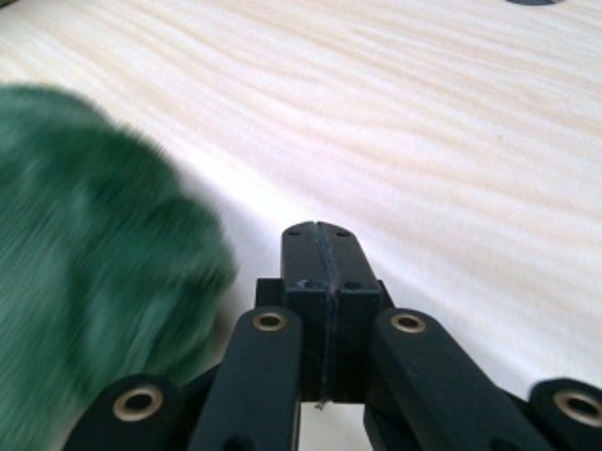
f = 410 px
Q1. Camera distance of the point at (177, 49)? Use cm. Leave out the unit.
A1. 23.9

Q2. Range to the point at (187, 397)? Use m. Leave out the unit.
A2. 0.061

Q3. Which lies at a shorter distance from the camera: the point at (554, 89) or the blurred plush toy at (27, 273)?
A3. blurred plush toy at (27, 273)

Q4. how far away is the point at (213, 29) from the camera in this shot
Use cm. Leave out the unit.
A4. 24.7

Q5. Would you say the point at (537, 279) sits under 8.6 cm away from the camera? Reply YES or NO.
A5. NO

